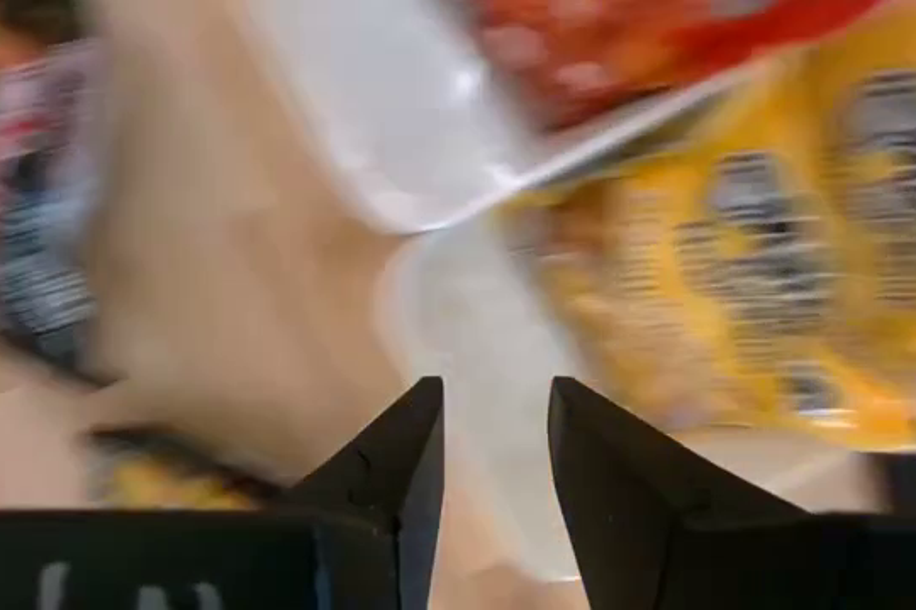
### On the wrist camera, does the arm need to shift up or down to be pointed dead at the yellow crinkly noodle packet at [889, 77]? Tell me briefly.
Up in the wrist-cam view.

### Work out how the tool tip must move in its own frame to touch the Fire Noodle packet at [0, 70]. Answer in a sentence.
Shift 15.6 cm to the left, 6.7 cm up and 9.6 cm forward.

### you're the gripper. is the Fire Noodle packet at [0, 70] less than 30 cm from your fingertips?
yes

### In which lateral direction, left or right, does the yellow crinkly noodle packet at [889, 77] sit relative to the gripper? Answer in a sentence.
That's right.

